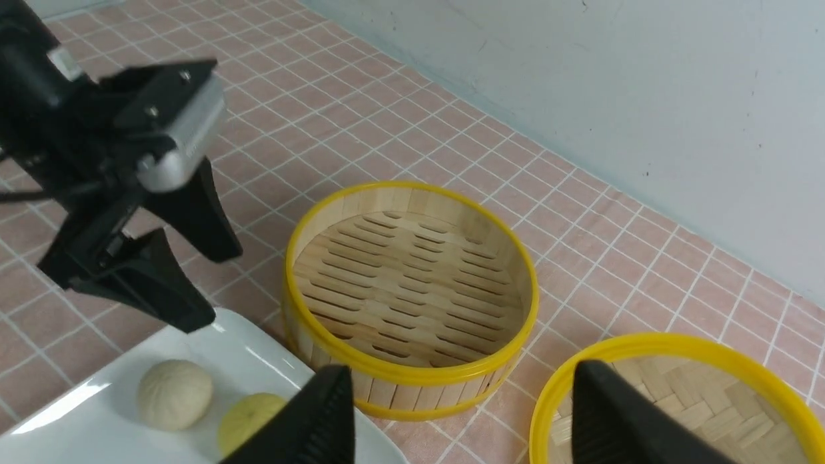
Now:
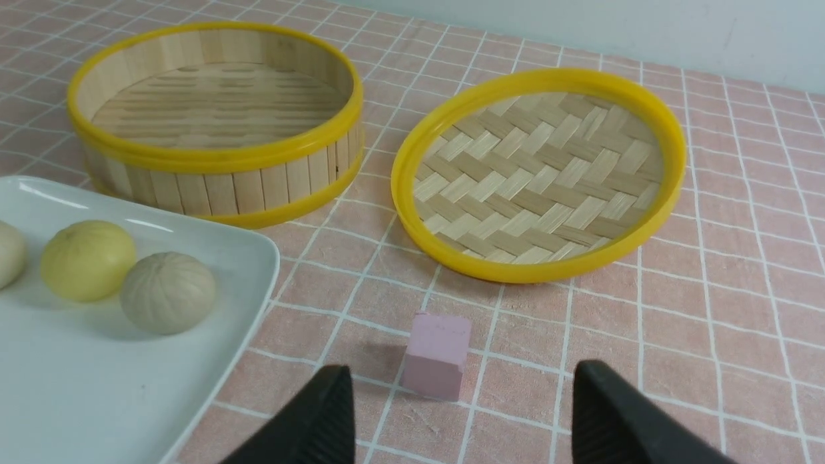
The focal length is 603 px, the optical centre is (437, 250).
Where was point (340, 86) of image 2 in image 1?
[518, 282]
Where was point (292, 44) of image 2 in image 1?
[488, 225]
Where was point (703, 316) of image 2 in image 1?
out of view
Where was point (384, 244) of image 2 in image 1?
out of view
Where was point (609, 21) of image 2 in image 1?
[813, 265]
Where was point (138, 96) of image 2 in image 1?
[343, 237]
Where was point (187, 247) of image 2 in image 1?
hidden
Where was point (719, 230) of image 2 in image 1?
out of view
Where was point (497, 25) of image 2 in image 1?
[692, 221]
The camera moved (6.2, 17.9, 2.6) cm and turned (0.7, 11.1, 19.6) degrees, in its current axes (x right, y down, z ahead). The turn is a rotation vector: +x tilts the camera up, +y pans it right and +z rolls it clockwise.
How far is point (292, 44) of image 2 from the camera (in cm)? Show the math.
Match in image 1: (488, 225)
Lens distortion: small
Corrected for the turn = (488, 225) rotated by (-0.7, -11.1, -19.6) degrees = (363, 236)
Shift in y = 236 - 44 = 192 px
Pixels from centre = 236 - 250 = -14 px
Depth = (focal length * move down - pixels from centre * move ahead) / shift = (603 * 17.9 - (-14) * 2.6) / 192 = (10793.7 - (-36.4)) / 192 = 10830.1 / 192 = 56.4 cm
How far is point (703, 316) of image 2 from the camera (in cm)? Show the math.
Match in image 1: out of view, so can't triangulate
Depth ~ 42.6 cm
